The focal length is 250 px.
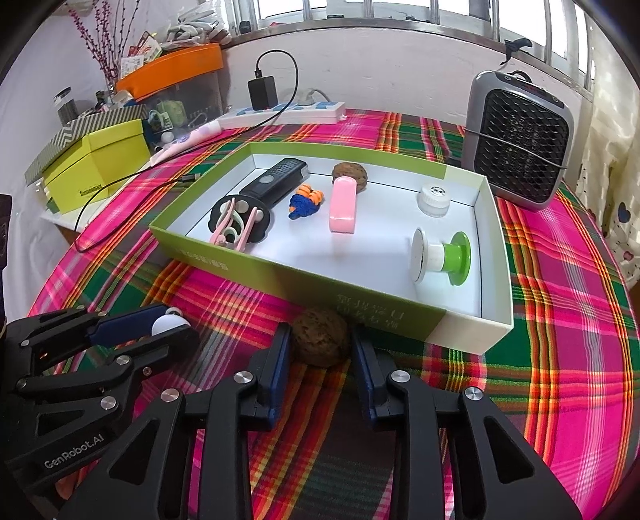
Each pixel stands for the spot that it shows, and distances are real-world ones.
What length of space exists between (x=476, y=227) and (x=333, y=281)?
0.148 meters

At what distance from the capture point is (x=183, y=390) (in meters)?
0.112

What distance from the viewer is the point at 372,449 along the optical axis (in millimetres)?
89

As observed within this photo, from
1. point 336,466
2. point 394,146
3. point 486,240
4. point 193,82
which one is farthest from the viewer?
point 193,82

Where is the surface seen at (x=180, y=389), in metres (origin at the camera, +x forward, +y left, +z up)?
(0.113, 0.079, -0.069)

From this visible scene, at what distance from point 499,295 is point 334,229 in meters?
0.116

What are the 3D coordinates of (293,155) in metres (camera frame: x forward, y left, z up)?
(0.228, 0.025, 0.113)

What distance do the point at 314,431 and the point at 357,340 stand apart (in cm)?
4.9

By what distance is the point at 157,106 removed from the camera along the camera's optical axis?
384mm

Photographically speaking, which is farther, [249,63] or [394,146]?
[249,63]

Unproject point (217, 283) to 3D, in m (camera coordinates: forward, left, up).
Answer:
(0.159, 0.069, -0.011)

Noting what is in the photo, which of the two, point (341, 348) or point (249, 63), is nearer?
point (341, 348)

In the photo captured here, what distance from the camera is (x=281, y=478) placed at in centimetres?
8.2

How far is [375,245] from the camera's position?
0.169 meters

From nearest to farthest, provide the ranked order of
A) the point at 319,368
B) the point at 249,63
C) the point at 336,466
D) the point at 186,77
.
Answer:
the point at 336,466, the point at 319,368, the point at 186,77, the point at 249,63

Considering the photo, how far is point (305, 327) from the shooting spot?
109 millimetres

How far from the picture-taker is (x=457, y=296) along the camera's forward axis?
0.443 ft

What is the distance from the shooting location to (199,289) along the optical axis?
15.7 cm

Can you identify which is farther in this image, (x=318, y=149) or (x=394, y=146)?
(x=394, y=146)

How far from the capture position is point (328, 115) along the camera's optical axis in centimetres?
34.4

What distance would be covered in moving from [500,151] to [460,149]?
5.52 inches
